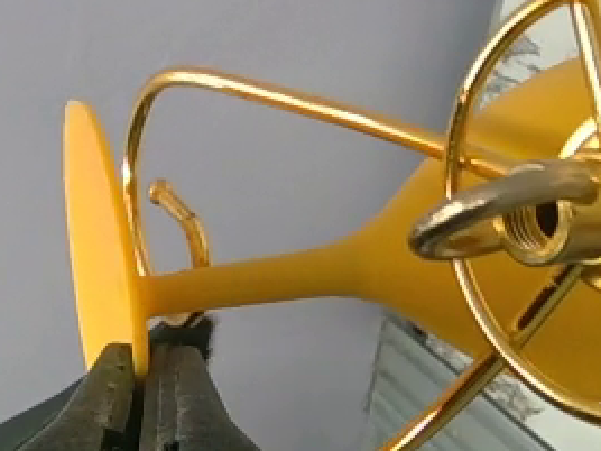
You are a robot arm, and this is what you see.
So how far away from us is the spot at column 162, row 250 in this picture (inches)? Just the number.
22.8
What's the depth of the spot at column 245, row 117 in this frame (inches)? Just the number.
22.4
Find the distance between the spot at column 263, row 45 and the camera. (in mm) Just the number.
555
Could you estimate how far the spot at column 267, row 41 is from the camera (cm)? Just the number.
55.5
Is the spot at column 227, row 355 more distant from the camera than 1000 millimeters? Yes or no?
no
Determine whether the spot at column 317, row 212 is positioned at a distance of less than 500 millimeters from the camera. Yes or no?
no
